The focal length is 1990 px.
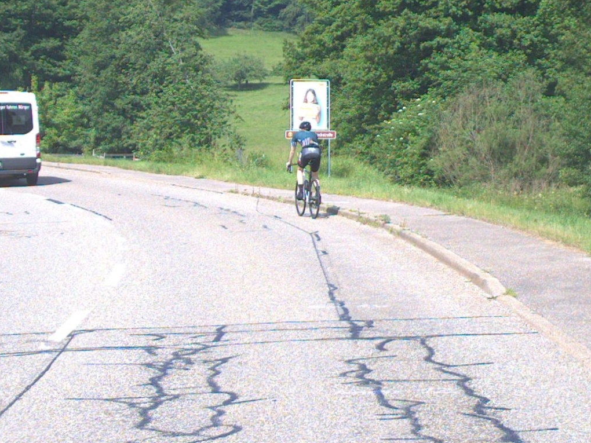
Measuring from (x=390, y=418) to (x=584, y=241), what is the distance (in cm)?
1285

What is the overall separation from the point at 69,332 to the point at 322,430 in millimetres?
6045

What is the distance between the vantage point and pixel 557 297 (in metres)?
17.1

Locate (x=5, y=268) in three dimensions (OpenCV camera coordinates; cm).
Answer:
(-341, 56, 2341)

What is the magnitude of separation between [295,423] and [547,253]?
36.7 feet

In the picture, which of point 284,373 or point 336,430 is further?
point 284,373

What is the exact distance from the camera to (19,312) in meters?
17.8

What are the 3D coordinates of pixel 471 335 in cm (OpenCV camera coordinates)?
(130, 84, 1467)

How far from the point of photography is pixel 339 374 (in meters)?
12.6

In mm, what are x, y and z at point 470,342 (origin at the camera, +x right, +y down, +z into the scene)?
(1250, 857, 14183)

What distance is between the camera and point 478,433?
33.0ft

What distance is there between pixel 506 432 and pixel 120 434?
6.49 ft

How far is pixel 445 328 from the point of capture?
1527cm

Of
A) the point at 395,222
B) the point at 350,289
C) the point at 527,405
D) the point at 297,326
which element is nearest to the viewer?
the point at 527,405

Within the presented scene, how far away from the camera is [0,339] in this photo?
15.6 metres

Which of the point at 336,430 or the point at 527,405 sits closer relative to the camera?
the point at 336,430

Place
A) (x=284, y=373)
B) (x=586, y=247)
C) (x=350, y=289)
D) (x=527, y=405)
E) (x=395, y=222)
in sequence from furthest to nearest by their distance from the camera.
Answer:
(x=395, y=222) → (x=586, y=247) → (x=350, y=289) → (x=284, y=373) → (x=527, y=405)

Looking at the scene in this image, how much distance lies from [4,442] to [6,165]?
4029 cm

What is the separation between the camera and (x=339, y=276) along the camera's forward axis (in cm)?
2063

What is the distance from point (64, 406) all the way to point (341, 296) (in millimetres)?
6803

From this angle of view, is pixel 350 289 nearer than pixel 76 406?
No

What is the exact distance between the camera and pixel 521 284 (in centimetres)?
1830

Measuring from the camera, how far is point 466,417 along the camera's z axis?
10.6m
